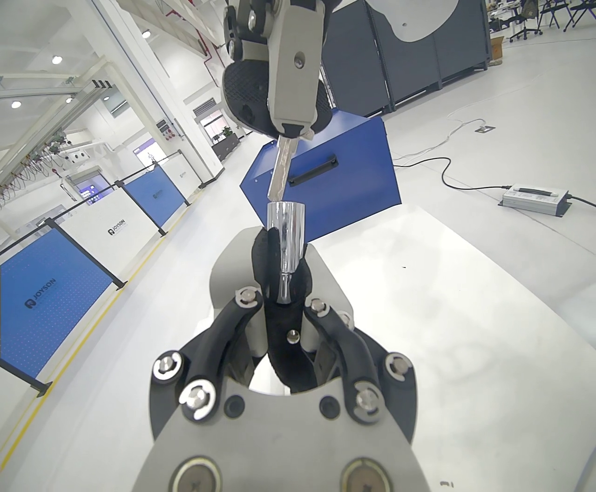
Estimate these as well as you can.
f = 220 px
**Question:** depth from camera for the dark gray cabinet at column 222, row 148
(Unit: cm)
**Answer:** Roughly 731.8 cm

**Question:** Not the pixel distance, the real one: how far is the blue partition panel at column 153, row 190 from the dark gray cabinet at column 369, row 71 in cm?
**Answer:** Roughly 440.6 cm

